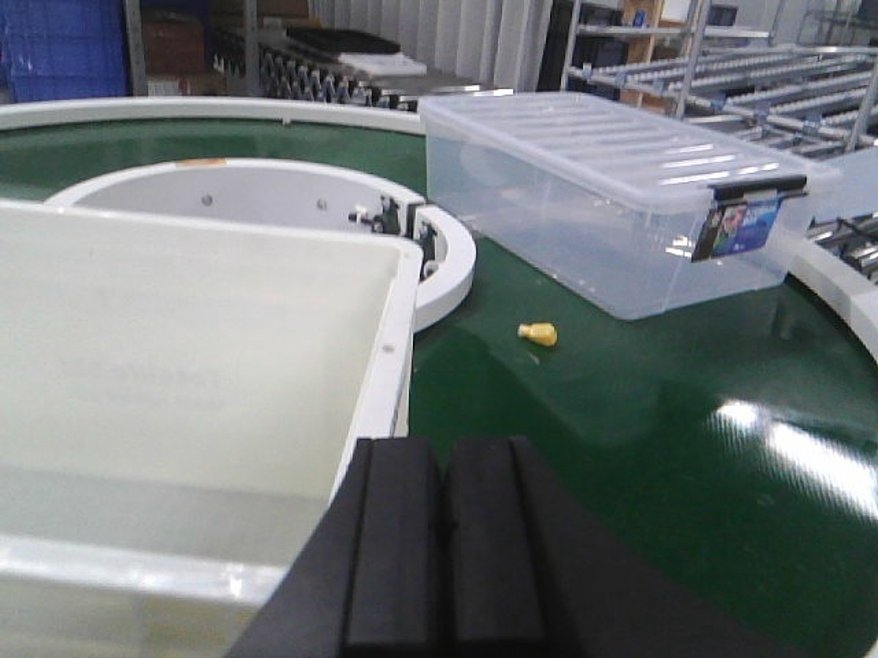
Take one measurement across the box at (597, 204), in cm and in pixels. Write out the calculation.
Real size ≈ 59.0 cm
Edge pixels: (426, 154), (788, 260)
Size in pixels = √((788 − 426)² + (260 − 154)²) = 377 px
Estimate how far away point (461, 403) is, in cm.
67.1
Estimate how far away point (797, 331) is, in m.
0.881
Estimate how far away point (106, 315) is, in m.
0.477
